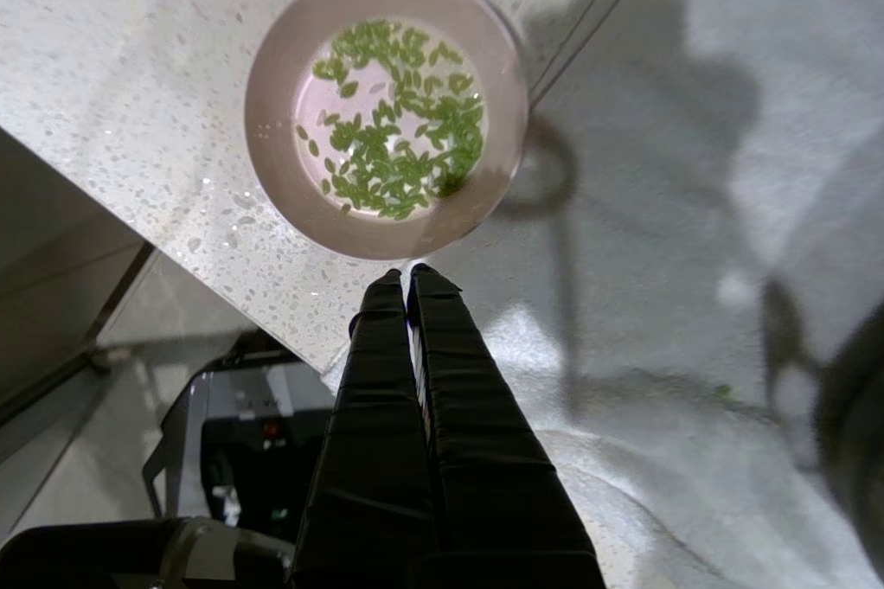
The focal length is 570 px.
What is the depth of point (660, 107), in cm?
25.7
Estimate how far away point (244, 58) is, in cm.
27.5
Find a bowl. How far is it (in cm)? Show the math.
Pixel: (368, 237)
Endpoints: (246, 129), (525, 129)
Size in the image = 525 − 246 = 279 px
Real size ≈ 13.3 cm
Distance from the camera = focal length × real size / size in the image = 570 × 13.3 / 279 = 27.2 cm
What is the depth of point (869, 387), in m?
0.280
